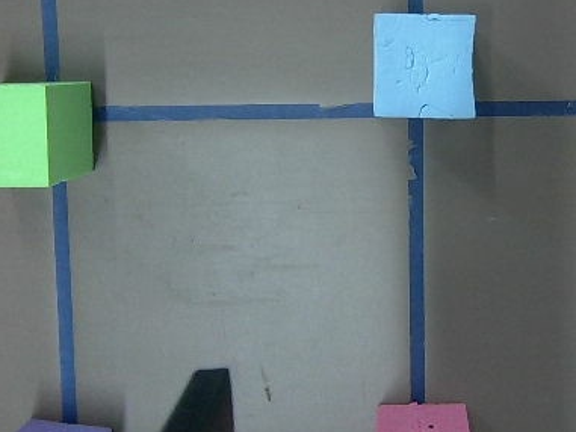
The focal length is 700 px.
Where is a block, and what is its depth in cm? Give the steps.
Position in the image: (14, 135)
Edge pixels: (17, 83), (20, 186)
Size in the image = √((20 − 17)² + (186 − 83)²) = 103 px
True size ≈ 6.0 cm
Distance = focal length × true size ÷ size in the image = 700 × 6.0 ÷ 103 = 40.8 cm
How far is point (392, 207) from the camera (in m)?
0.467
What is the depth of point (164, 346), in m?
0.477
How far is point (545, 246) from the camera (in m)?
0.467
